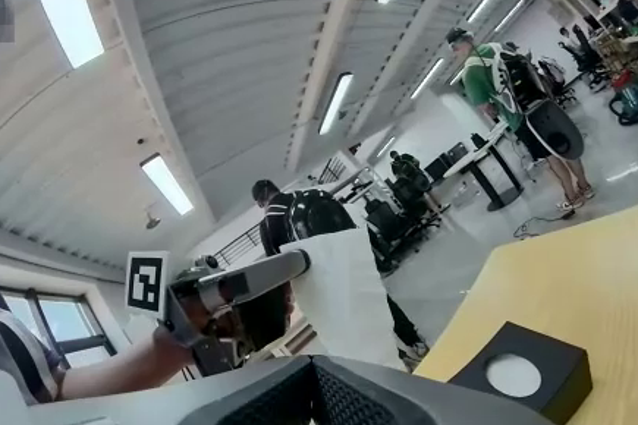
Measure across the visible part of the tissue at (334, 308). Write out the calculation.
True span ≈ 8.3 cm
Edge pixels: (305, 315), (386, 296)
Span in the image = √((386 - 305)² + (315 - 296)²) = 83 px
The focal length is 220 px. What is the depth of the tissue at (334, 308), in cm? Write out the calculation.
Distance from the camera = focal length × true span / span in the image = 220 × 8.3 / 83 = 22.0 cm
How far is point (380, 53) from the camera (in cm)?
281.4
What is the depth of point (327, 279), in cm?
21.3
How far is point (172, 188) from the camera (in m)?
1.99
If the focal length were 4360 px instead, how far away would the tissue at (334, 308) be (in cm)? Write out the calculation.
Distance from the camera = focal length × true span / span in the image = 4360 × 8.3 / 83 = 436.0 cm
